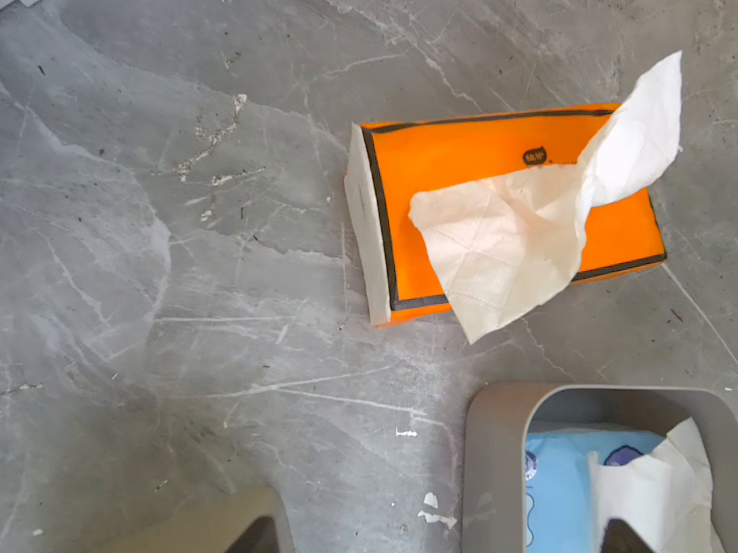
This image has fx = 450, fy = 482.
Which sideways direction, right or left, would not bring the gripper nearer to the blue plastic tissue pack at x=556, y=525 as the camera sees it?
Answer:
Left
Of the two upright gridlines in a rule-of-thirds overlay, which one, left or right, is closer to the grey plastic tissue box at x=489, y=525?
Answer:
Right
